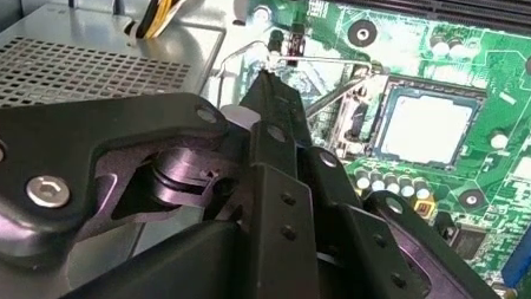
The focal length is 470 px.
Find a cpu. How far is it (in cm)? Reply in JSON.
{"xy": [427, 124], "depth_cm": 21.0}
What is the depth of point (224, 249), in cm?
8.4
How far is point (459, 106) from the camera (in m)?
0.20
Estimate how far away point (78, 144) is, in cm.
8.4
